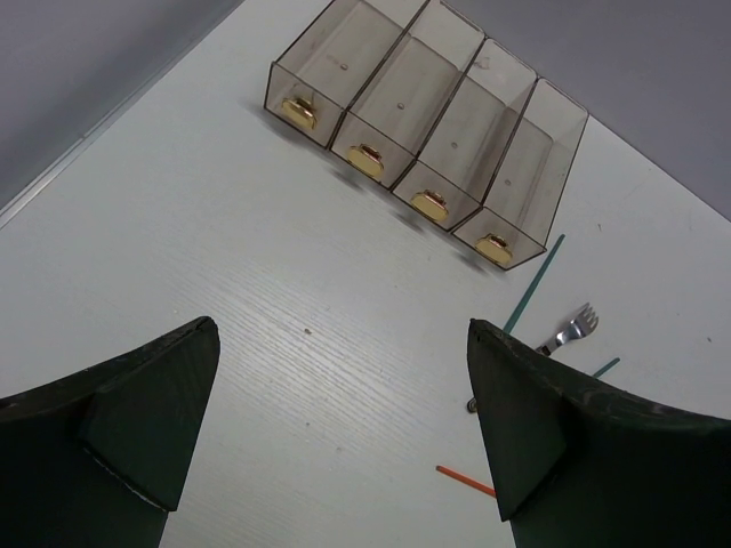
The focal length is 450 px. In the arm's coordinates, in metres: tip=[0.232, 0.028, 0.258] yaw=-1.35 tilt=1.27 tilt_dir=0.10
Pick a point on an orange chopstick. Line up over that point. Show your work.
Orange chopstick: pixel (452, 474)
Spot straight below the gripper: (242, 400)
Offset right in the image: about 0.191 m
Offset up in the image: about -0.059 m
Image right, in the arm's axes = (cos(yaw), sin(yaw)) = (cos(-1.35), sin(-1.35)) = (0.219, -0.976)
Image up, in the arm's axes = (-sin(yaw), cos(yaw)) = (0.976, 0.219)
Move = offset right * image right + offset up * image up = 0.191 * (0.219, -0.976) + (-0.059) * (0.976, 0.219) = (-0.016, -0.199) m
New position = tip + move = (0.232, 0.028) + (-0.016, -0.199) = (0.216, -0.171) m
Length of the move = sqrt((-0.016)^2 + (-0.199)^2) = 0.200 m
Lined up already (within 0.02 m)? 0.200 >= 0.02, so no
